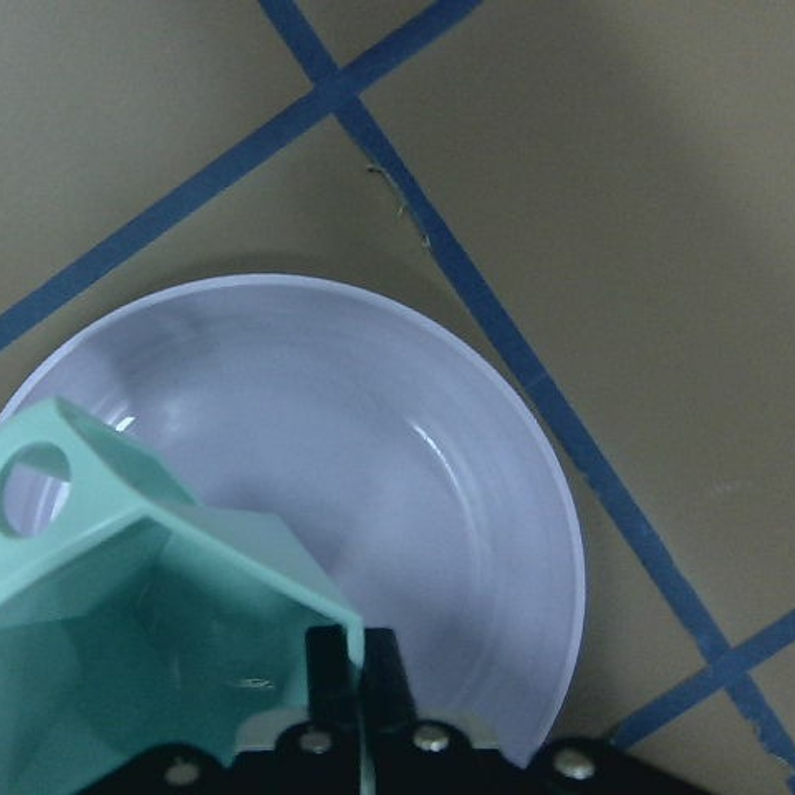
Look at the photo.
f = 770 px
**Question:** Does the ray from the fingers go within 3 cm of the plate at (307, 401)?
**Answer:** no

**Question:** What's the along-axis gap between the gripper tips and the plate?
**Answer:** approximately 10.3 cm

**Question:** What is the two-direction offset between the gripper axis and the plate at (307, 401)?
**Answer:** 0.8 cm left; 4.6 cm up

